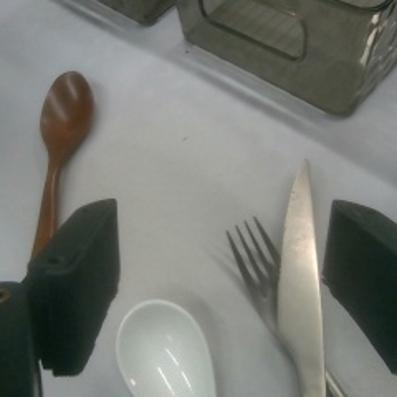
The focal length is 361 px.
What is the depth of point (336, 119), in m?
0.230
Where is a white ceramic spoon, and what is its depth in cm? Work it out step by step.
Pixel: (166, 351)
Edges: (116, 348), (207, 348)
Size in pixels = 207 − 116 = 91 px
Physical size ≈ 4.3 cm
Distance = focal length × physical size / size in pixels = 361 × 4.3 / 91 = 17.1 cm
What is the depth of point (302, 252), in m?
0.182
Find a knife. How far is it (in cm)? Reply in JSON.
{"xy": [302, 273], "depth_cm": 17.7}
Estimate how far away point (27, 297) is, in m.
0.065
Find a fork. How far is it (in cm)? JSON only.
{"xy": [253, 255], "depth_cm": 19.7}
